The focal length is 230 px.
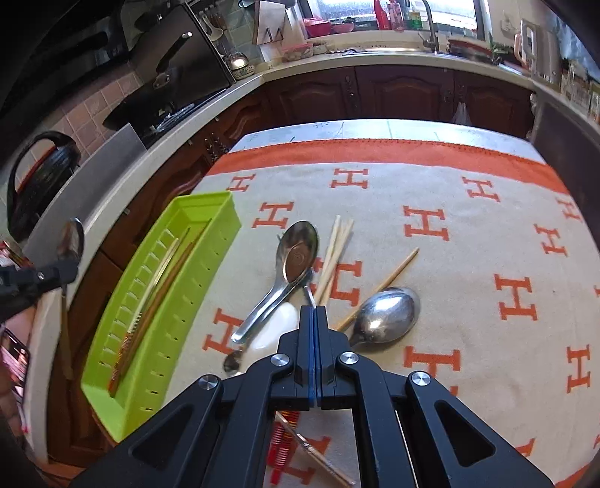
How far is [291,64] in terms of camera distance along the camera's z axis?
0.703 meters

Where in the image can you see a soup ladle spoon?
(296, 255)

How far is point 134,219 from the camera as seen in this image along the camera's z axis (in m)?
0.355

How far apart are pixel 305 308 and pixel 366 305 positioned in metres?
0.068

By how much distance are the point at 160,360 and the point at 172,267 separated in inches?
5.41

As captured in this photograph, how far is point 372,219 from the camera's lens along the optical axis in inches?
9.17

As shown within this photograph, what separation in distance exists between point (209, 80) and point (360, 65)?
0.568m

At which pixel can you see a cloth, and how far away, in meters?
(468, 240), 0.189 meters

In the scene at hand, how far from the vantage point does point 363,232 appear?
0.226 meters

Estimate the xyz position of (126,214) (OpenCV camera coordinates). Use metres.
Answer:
(-0.355, -0.084, 0.335)

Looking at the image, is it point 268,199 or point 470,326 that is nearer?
point 470,326

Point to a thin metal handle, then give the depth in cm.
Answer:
(308,295), 19.3 cm

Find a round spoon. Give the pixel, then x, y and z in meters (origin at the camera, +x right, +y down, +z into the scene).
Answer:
(386,315), at (0.056, 0.043, 0.160)

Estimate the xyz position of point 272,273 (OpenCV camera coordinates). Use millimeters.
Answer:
(-37, 15, 223)

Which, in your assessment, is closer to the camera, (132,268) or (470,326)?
(470,326)

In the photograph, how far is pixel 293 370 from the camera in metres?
0.078

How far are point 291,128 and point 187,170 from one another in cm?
27.1

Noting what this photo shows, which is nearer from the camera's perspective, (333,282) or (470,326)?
(470,326)

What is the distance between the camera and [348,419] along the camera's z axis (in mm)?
132

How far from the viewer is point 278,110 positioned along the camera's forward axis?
804 mm

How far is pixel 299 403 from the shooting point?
0.220 ft
